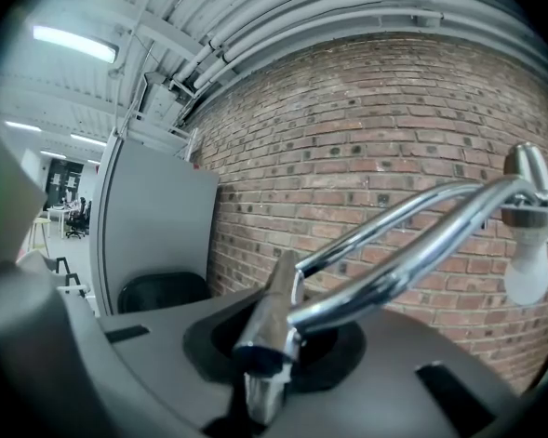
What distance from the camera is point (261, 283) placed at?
589 millimetres

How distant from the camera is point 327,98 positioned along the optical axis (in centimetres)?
50.1

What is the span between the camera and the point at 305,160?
1.754 ft

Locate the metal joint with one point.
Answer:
[273,321]

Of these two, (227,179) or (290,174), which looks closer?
(290,174)

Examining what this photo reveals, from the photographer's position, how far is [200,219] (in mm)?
664

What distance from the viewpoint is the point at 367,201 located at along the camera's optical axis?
0.40 metres

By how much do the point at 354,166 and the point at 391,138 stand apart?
6.81 inches

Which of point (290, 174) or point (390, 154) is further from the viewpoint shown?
point (290, 174)

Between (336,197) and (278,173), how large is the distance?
273 mm

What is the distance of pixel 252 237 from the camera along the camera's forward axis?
64.3 centimetres

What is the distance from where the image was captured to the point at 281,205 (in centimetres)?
57.7

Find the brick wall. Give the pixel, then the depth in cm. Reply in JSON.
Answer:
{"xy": [366, 131], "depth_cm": 40.9}

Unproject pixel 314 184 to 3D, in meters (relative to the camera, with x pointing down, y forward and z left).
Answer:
(-0.129, 0.506, -0.150)

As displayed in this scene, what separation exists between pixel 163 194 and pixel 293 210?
0.55 meters

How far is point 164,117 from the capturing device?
1493mm

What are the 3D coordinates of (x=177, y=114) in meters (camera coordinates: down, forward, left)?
(-1.450, 1.453, 1.344)

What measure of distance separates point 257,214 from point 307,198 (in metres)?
0.25

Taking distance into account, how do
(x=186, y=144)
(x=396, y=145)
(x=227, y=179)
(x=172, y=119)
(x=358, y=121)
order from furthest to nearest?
(x=172, y=119)
(x=186, y=144)
(x=227, y=179)
(x=358, y=121)
(x=396, y=145)
